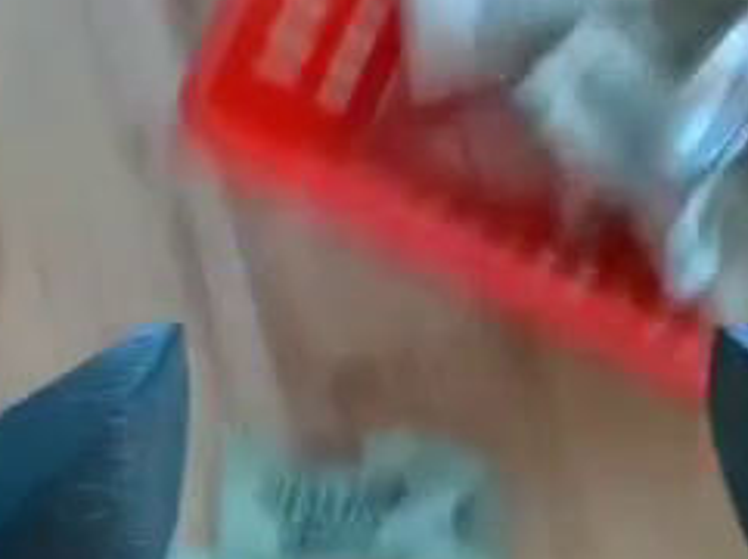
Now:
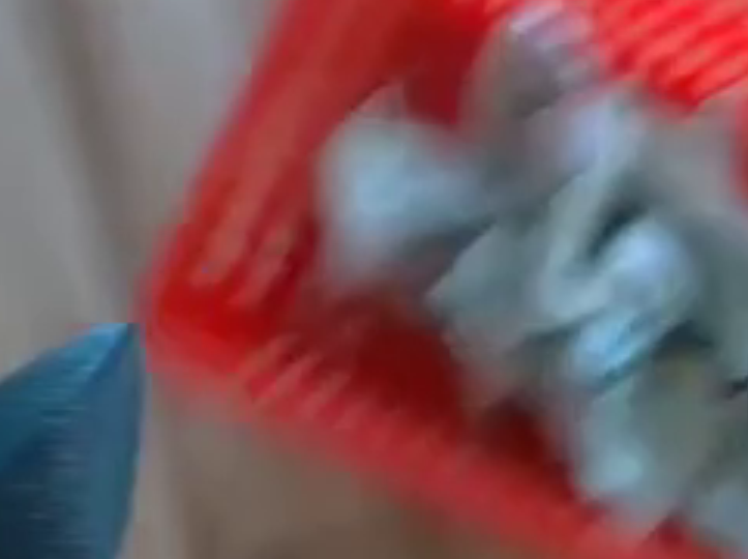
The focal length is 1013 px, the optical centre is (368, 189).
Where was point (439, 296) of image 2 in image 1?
[524, 95]
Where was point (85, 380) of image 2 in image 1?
on the gripper
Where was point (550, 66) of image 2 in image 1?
out of view
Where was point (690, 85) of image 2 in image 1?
out of view
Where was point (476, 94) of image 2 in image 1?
out of view
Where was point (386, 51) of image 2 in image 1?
out of view
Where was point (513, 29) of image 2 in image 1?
out of view
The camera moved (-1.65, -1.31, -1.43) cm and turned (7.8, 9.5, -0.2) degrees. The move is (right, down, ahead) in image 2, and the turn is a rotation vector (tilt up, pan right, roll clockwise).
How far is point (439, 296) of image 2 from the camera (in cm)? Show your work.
In image 1: (524, 95)
Lens distortion: small
Without the rotation = (524, 95) rotated by (-7.8, -9.5, 0.2) degrees = (354, 234)
Parallax in x = 354 − 439 = -85 px
Pixels from centre = 354 − 368 = -14 px
Depth = (focal length × move right − pixels from centre × move ahead) ÷ parallax = (1013 × (-1.65) − (-14) × (-1.43)) ÷ (-85) = (-1671.45 − 20.02) ÷ (-85) = -1691.47 ÷ (-85) = 19.9 cm
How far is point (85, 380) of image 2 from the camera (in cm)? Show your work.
In image 1: it moves with the camera, so can't triangulate
Depth by eye ≈ 9.0 cm
